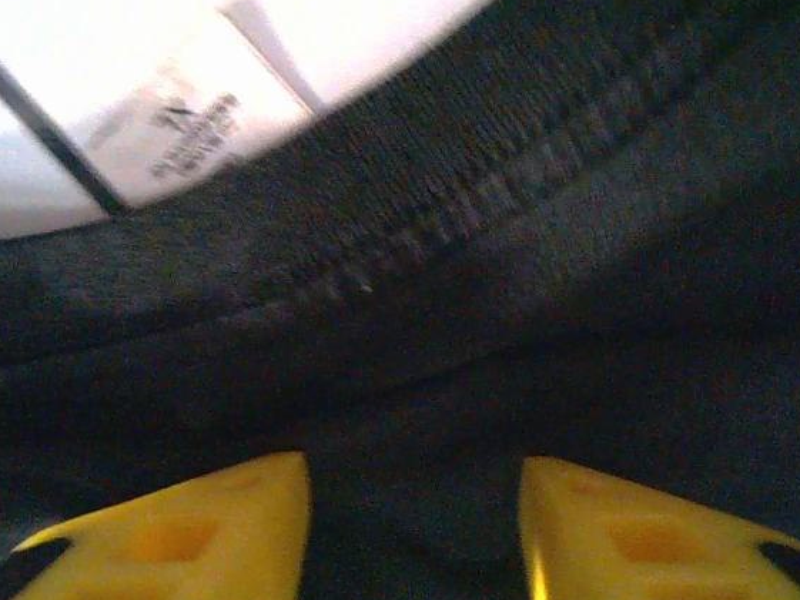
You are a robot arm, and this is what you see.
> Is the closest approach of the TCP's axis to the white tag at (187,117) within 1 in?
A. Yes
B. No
B
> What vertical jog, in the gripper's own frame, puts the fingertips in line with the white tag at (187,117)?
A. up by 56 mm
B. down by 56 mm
A
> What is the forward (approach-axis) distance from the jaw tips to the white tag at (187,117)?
17 mm.
